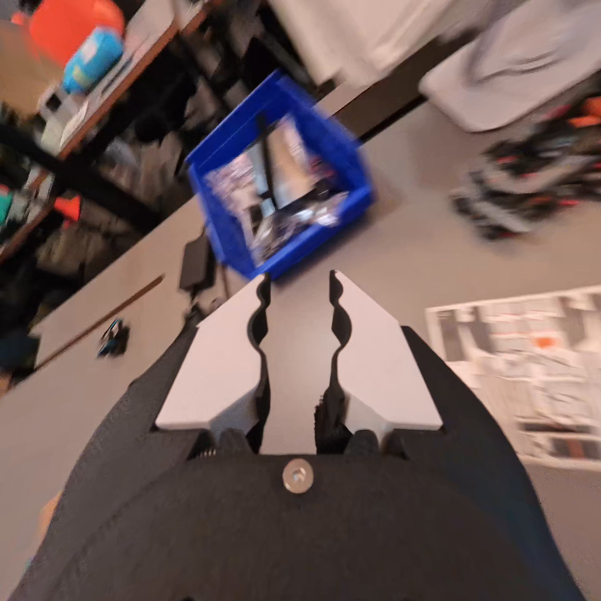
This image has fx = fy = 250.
Query: What's the depth of the surface at <395, 355> in this frame in mm? Just the number.
Result: 81
Query: Need to know if the surface at <80, 76> is further from the camera than the surface at <600, 458>.
Result: yep
Query: Do you think the surface at <577, 405> or the blue bin at <325, 227> is closer to the camera?
Result: surface at <577, 405>
Query: closer to camera: the surface at <316, 233> or the surface at <338, 495>?
Result: surface at <338, 495>
